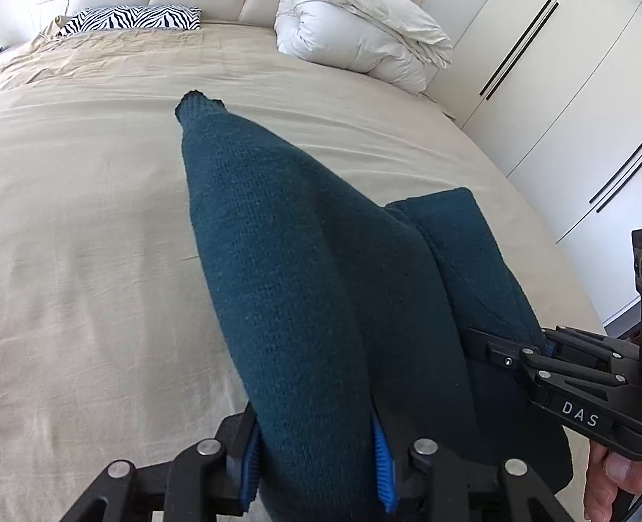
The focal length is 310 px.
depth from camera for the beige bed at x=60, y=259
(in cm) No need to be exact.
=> The depth is 20 cm.
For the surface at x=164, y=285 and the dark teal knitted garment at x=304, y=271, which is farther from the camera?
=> My answer is the surface at x=164, y=285.
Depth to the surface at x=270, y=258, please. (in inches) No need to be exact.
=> Somewhere near 4 in.
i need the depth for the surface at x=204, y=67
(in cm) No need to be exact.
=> Around 63 cm.
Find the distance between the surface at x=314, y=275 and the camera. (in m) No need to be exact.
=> Somewhere near 0.10 m.
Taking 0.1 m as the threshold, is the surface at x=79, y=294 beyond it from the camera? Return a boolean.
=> true
